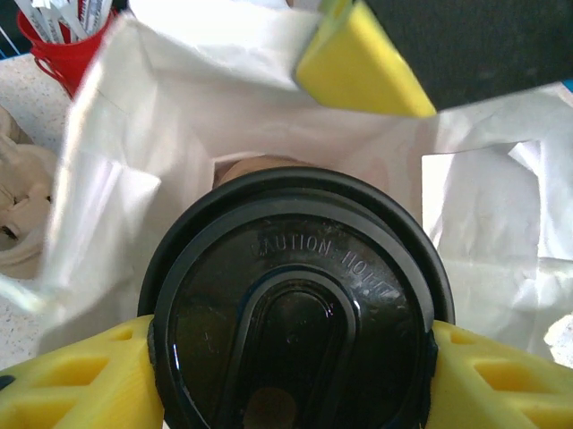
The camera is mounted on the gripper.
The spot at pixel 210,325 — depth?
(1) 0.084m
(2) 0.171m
1
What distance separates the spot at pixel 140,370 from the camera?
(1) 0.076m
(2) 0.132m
1
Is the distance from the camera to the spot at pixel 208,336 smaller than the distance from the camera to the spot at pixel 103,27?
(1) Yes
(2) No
1
